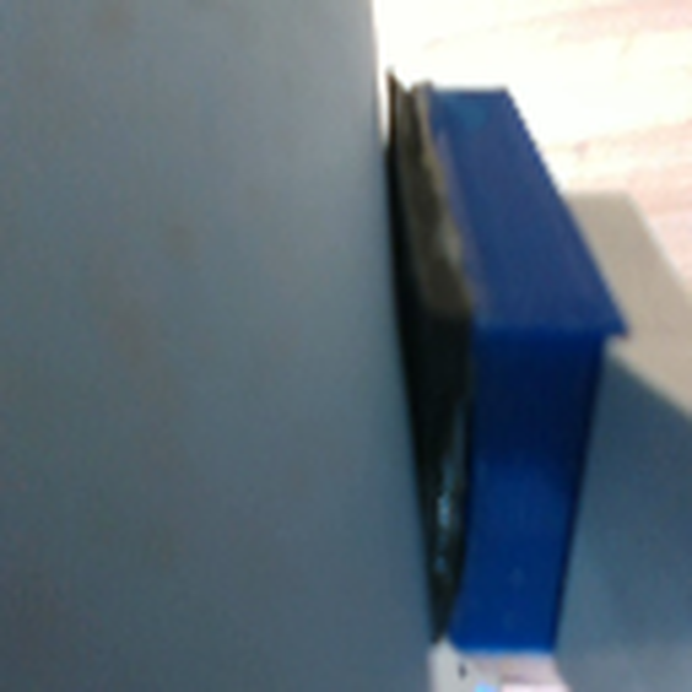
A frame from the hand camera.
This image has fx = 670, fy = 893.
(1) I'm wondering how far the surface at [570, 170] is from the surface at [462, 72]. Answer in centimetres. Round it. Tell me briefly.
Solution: I'd say 7 centimeters.
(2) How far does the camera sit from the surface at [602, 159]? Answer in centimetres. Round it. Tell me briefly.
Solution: I'd estimate 32 centimeters.
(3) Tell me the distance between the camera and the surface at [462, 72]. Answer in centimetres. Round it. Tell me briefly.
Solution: 30 centimeters or so.
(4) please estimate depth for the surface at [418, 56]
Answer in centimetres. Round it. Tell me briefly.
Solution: About 30 centimeters.
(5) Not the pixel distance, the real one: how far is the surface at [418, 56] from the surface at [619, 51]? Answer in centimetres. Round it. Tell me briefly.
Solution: They're about 9 centimeters apart.
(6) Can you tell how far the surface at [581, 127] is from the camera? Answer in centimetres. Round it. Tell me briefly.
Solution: Roughly 31 centimeters from the viewpoint.
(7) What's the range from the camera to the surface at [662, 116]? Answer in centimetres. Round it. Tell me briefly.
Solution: Its depth is about 31 centimeters.
